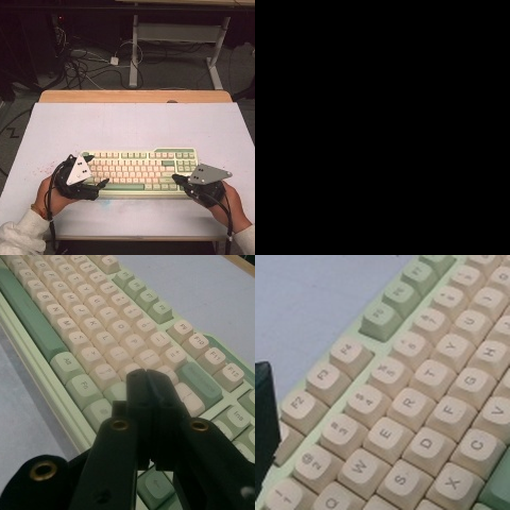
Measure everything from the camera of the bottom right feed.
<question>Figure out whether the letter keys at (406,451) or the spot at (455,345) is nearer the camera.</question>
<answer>the letter keys at (406,451)</answer>
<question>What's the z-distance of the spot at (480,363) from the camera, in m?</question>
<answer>about 0.175 m</answer>
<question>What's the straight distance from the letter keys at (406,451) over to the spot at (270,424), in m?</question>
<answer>about 0.071 m</answer>
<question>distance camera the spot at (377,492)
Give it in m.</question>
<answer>about 0.149 m</answer>
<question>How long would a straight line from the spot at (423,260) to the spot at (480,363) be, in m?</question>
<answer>about 0.085 m</answer>
